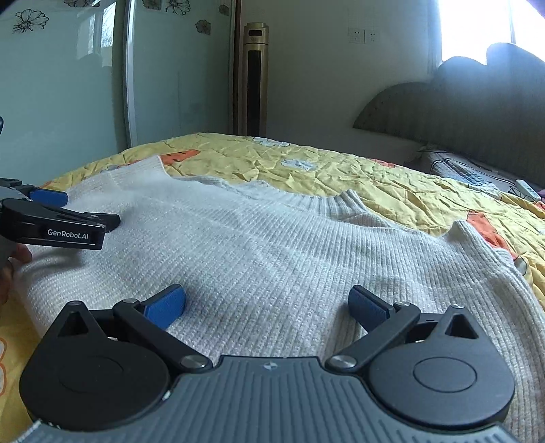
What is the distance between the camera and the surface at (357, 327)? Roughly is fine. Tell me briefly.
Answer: It's 13 cm away.
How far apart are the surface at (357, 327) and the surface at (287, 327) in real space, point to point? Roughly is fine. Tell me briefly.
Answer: I'd say 4 cm.
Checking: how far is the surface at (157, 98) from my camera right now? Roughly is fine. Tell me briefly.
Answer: Around 93 cm.
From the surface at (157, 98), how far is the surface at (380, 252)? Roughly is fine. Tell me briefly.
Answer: ~110 cm
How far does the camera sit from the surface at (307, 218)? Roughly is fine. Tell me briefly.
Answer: I'd say 24 cm.
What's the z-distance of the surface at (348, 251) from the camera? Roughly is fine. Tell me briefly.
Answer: Around 19 cm.
